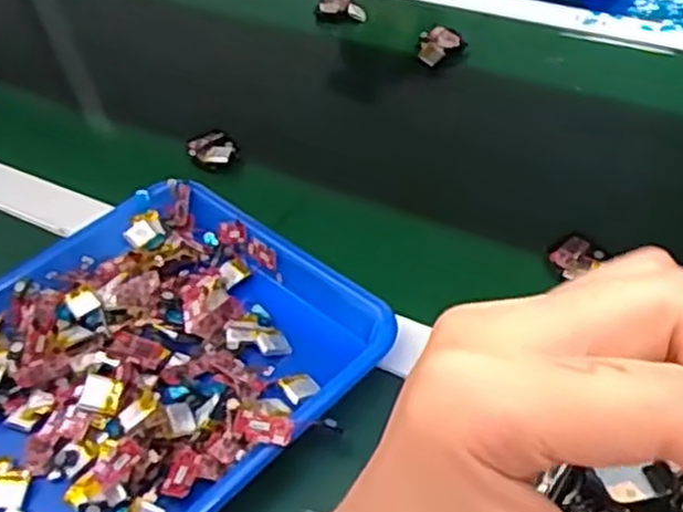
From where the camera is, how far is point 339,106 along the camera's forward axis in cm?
148.2

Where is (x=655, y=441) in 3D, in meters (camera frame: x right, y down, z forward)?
(0.054, 0.032, 0.130)

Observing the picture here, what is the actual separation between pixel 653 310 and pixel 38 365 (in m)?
0.46

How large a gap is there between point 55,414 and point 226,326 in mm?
106

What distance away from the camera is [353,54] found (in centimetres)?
141.9

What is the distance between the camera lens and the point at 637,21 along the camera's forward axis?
721 mm

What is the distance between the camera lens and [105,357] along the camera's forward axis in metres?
0.50

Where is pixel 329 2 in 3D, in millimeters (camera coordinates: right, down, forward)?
(-10, -280, 853)

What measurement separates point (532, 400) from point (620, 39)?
68.4 centimetres

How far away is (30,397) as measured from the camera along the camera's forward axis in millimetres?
508

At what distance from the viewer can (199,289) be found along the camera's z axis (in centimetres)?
52.8

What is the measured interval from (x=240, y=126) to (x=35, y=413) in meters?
1.01

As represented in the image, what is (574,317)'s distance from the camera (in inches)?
6.06

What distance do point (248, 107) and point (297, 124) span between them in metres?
0.10

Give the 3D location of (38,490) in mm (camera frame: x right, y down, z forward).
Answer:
(-166, 130, 473)

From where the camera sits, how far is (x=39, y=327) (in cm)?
53.7

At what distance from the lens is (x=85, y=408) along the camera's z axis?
0.47m
